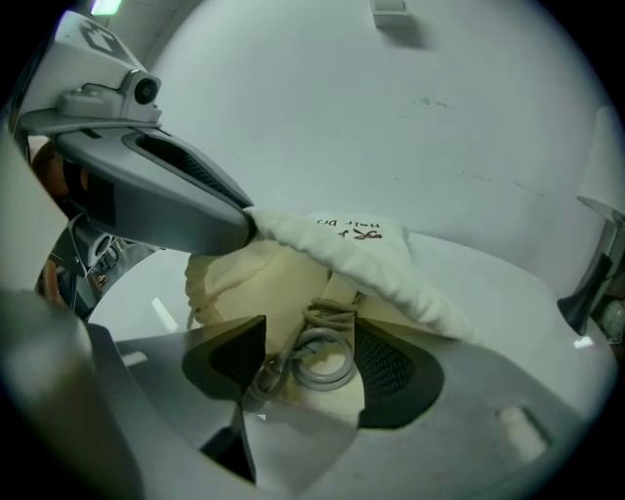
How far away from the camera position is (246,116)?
1.157 ft

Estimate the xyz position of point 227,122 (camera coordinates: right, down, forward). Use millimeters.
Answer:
(-299, -439, 384)

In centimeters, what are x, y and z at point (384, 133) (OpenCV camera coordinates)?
(16.1, -25.1, 25.8)

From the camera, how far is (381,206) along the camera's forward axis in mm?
338

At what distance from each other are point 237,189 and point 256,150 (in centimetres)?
43.5

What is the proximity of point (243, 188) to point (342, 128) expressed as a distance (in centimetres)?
38.5

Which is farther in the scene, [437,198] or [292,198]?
[292,198]

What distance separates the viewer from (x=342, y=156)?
320mm

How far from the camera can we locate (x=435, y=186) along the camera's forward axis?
0.26 meters

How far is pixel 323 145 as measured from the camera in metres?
0.33

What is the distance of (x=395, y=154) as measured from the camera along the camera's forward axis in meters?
0.27

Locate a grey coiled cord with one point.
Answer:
(327, 382)

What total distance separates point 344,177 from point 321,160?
7.2 centimetres

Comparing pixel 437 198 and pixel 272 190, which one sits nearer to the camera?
pixel 437 198

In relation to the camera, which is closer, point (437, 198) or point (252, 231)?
point (252, 231)

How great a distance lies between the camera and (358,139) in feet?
0.94

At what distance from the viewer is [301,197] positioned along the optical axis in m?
0.42

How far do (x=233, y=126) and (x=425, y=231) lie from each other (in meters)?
0.67
